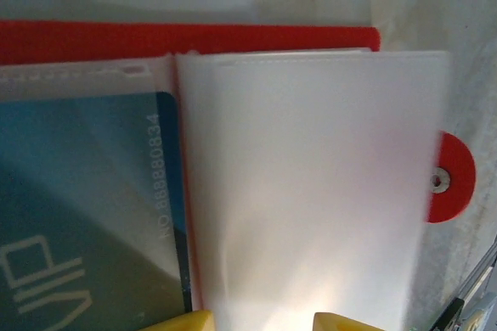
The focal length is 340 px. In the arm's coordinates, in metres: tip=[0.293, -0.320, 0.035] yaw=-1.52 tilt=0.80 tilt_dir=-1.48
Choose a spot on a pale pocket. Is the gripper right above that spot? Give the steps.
Pale pocket: pixel (305, 195)
Going straight down, the gripper lands at: (241, 312)
Offset right in the image ≈ 0.022 m
Offset up in the image ≈ 0.033 m
Image right, in the arm's axes = (cos(yaw), sin(yaw)) = (cos(-1.52), sin(-1.52)) = (0.051, -0.999)
Image up, in the arm's axes = (-sin(yaw), cos(yaw)) = (0.999, 0.051)
Move = offset right × image right + offset up × image up = 0.022 × (0.051, -0.999) + 0.033 × (0.999, 0.051) = (0.034, -0.020) m
Target = tip + move = (0.293, -0.320) + (0.034, -0.020) = (0.327, -0.340) m
Length of the move = √(0.034² + (-0.020)²) = 0.039 m
Lined up (within 0.02 m)? 0.039 ≥ 0.02, so no
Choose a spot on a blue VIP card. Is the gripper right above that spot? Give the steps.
Blue VIP card: pixel (81, 246)
Going straight down, the gripper lands at: (241, 312)
Offset right in the image ≈ -0.037 m
Offset up in the image ≈ 0.038 m
Image right, in the arm's axes = (cos(yaw), sin(yaw)) = (cos(-1.52), sin(-1.52)) = (0.051, -0.999)
Image up, in the arm's axes = (-sin(yaw), cos(yaw)) = (0.999, 0.051)
Move = offset right × image right + offset up × image up = -0.037 × (0.051, -0.999) + 0.038 × (0.999, 0.051) = (0.036, 0.039) m
Target = tip + move = (0.293, -0.320) + (0.036, 0.039) = (0.329, -0.281) m
Length of the move = √(0.036² + 0.039²) = 0.053 m
Lined up (within 0.02 m)? 0.053 ≥ 0.02, so no
